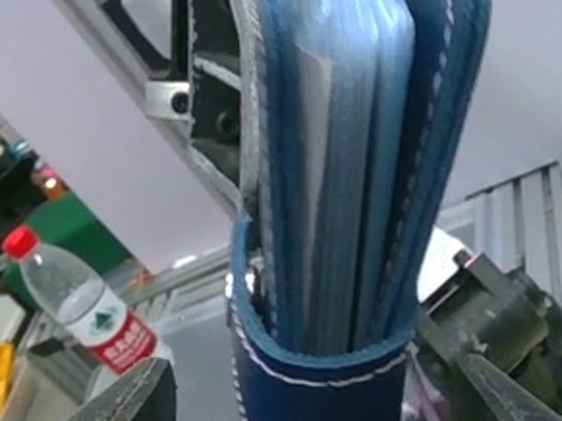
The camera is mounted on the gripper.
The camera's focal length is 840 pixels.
**Question:** Depth of point column 277, row 346 from the viewer? In cm, please. A rough figure will do. Leave out the unit.
**Answer:** 10

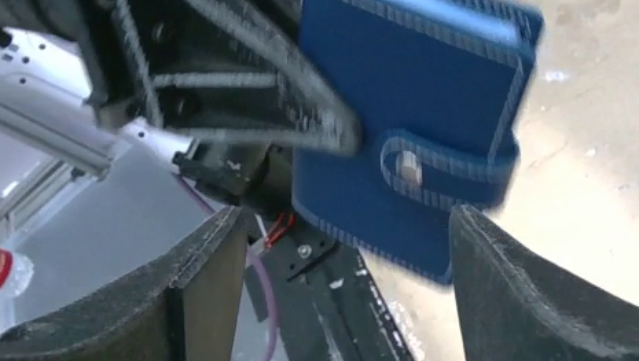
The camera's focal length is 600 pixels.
**Question:** Depth of point column 521, row 205 from the viewer? In cm, please. A rough figure will do. Leave out the unit.
**Answer:** 51

